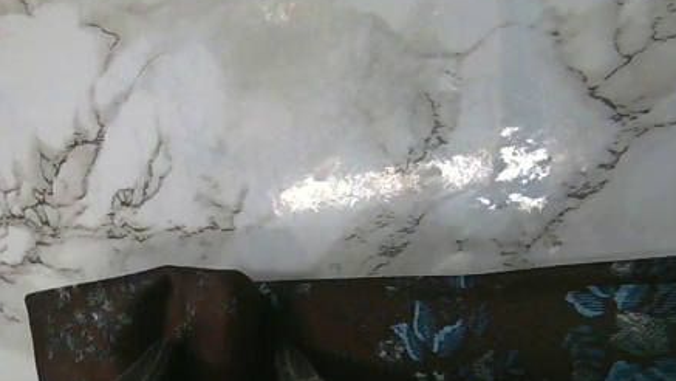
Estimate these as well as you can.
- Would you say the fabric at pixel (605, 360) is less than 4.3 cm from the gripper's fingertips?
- no
